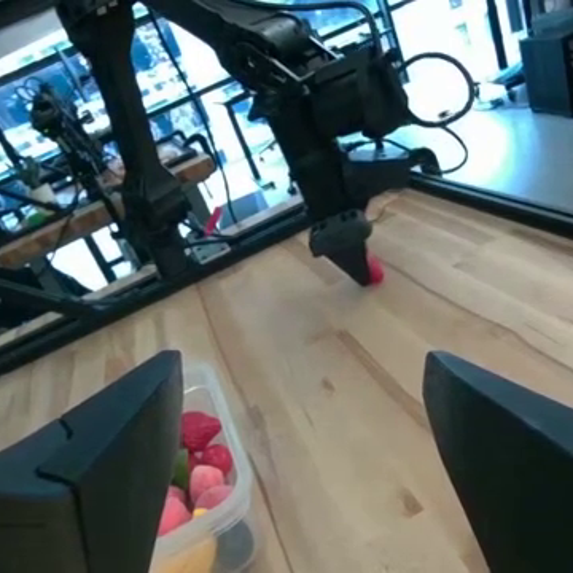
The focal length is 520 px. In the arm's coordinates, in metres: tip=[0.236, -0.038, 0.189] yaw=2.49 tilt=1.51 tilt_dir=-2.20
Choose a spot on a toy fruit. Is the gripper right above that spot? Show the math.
Toy fruit: pixel (204, 478)
Going straight down, the gripper lands: below the image
Offset right in the image ≈ -0.127 m
Offset up in the image ≈ 0.178 m
Image right, in the arm's axes = (cos(yaw), sin(yaw)) = (cos(2.49), sin(2.49)) = (-0.795, 0.606)
Image up, in the arm's axes = (-sin(yaw), cos(yaw)) = (-0.606, -0.795)
Move = offset right × image right + offset up × image up = -0.127 × (-0.795, 0.606) + 0.178 × (-0.606, -0.795) = (-0.007, -0.218) m
Goal = tip + move = (0.236, -0.038) + (-0.007, -0.218) = (0.229, -0.256) m
Distance to move = √((-0.007)² + (-0.218)²) = 0.218 m
Lined up (within 0.02 m)? 0.218 ≥ 0.02, so no
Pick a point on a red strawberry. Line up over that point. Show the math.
Red strawberry: pixel (201, 427)
Going straight down, the gripper lands: below the image
Offset right in the image ≈ -0.129 m
Offset up in the image ≈ 0.217 m
Image right, in the arm's axes = (cos(yaw), sin(yaw)) = (cos(2.49), sin(2.49)) = (-0.795, 0.606)
Image up, in the arm's axes = (-sin(yaw), cos(yaw)) = (-0.606, -0.795)
Move = offset right × image right + offset up × image up = -0.129 × (-0.795, 0.606) + 0.217 × (-0.606, -0.795) = (-0.029, -0.251) m
Goal = tip + move = (0.236, -0.038) + (-0.029, -0.251) = (0.207, -0.289) m
Distance to move = √((-0.029)² + (-0.251)²) = 0.253 m
Already lined up (within 0.02 m)? 0.253 ≥ 0.02, so no
